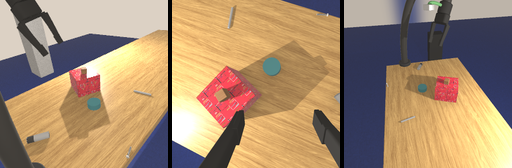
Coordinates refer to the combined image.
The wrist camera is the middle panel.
Query: lateral delta fingertips to the bolt
I need it in inches. Leave out the unit. Positive means right.
Result: 6
Query: How far must the jaws travel forward to reach the level of the cylinder? I need it in inches. Leave out the unit.
Result: 10
Query: How far is the driver bit from me, looking through this camera? I need it in inches. Leave out the unit.
Result: 18
